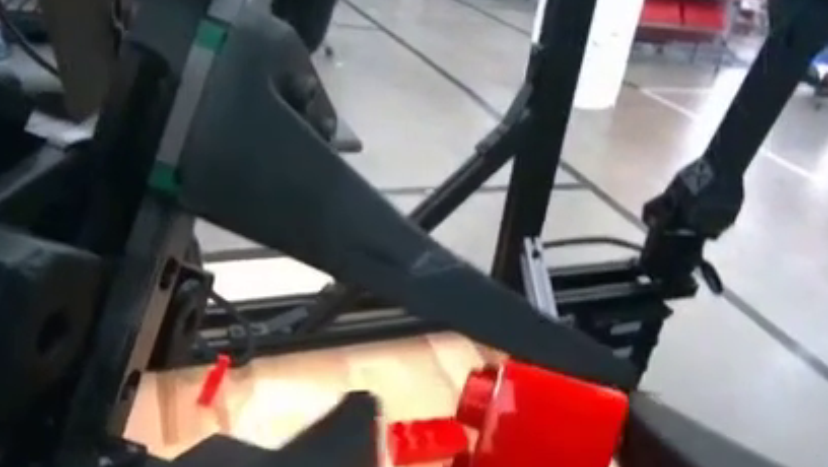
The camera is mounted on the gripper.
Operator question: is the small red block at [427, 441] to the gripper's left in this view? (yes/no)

Yes

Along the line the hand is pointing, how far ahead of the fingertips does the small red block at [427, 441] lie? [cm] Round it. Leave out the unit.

37

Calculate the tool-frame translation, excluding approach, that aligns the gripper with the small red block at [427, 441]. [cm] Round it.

2 left / 23 down

